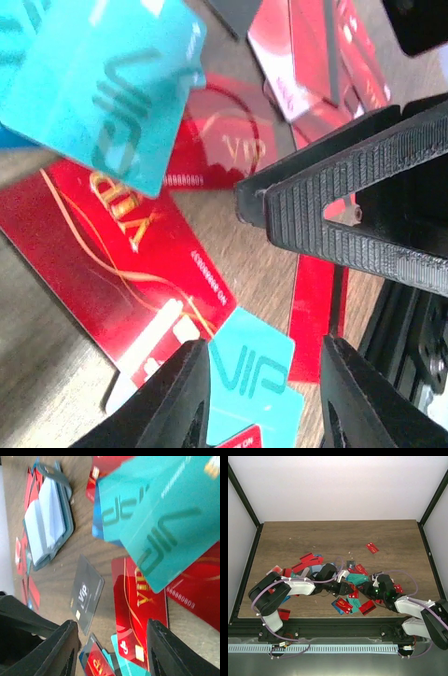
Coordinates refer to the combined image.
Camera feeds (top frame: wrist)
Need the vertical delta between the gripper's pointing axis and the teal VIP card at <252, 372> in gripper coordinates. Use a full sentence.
The up/down move of the end effector in its own frame that lines it up with the teal VIP card at <252, 372> is 5.7 centimetres down.
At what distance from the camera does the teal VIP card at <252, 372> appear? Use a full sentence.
The image puts the teal VIP card at <252, 372> at a depth of 16.4 centimetres.
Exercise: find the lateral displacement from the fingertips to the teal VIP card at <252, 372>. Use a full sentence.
The lateral offset of the teal VIP card at <252, 372> from the gripper fingertips is 0.6 centimetres left.
